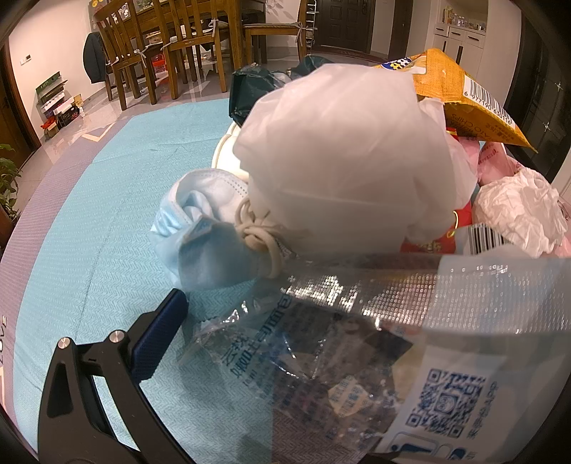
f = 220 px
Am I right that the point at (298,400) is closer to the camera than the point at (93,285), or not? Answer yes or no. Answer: Yes
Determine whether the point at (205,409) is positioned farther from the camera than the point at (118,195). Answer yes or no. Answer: No
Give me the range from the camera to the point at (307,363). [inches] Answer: The point at (307,363) lies at roughly 3.4 inches from the camera.
